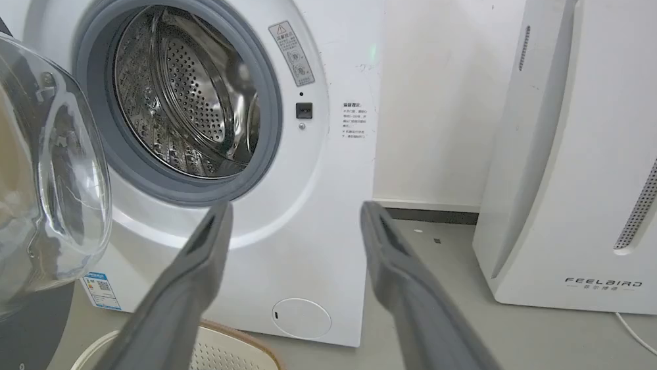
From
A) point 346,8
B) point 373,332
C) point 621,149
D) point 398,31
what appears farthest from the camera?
point 398,31

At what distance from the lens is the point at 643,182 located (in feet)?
1.886

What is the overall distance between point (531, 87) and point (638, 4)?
0.583 ft

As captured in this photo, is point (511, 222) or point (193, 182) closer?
point (193, 182)

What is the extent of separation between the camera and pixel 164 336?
63mm

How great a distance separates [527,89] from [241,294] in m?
0.655

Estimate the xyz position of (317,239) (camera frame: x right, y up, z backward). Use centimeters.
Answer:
(-1.7, -8.7, -51.7)

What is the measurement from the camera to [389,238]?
0.317 ft

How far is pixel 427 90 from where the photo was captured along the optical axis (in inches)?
35.12

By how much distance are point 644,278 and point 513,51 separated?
1.831 ft

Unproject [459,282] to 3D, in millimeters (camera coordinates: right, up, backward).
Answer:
(324, -242, -836)

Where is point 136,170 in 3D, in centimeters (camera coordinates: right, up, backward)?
(-33.4, 2.5, -53.1)

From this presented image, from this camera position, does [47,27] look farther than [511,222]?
No

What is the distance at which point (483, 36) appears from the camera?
823 millimetres

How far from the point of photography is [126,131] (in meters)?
0.555

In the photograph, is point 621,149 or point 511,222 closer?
point 621,149

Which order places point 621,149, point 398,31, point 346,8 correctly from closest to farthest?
point 346,8 < point 621,149 < point 398,31

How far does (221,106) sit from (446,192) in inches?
27.46

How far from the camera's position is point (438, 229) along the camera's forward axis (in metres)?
1.038

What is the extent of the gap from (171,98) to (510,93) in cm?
77.2

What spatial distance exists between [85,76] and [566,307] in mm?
1027

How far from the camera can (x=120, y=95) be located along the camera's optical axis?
0.547 metres

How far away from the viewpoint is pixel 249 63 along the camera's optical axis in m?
0.419
